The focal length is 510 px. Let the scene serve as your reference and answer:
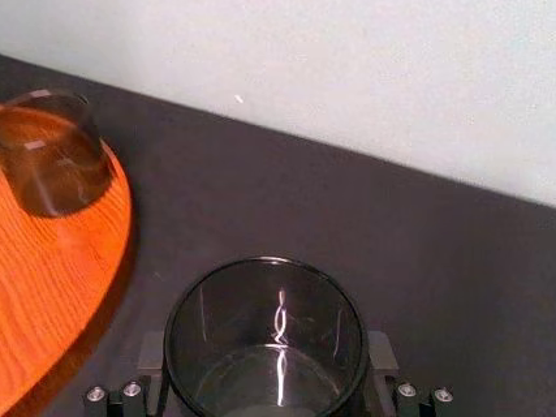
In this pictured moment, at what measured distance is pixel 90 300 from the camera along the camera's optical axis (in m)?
0.277

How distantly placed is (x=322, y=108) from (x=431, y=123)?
0.081 metres

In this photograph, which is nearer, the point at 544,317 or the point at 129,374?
the point at 129,374

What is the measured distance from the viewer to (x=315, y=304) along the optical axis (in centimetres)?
19.3

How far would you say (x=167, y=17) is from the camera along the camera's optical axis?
40.9 cm

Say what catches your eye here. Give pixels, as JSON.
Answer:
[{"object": "dark smoked glass", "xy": [264, 345]}]

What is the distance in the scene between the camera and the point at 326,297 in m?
0.190

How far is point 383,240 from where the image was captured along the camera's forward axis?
312 mm

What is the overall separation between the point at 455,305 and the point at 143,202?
20.5 cm

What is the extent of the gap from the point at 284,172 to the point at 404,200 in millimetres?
84

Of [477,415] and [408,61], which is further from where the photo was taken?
[408,61]

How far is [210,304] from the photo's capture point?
0.623 ft

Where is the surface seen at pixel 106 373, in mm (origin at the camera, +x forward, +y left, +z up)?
(248, 84, -81)

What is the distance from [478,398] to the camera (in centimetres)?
23.6

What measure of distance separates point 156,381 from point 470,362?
157 mm

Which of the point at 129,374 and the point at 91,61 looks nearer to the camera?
the point at 129,374

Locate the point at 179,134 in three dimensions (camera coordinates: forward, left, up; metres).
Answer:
(0.408, 0.080, 0.059)

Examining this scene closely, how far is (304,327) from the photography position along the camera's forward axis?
200 millimetres
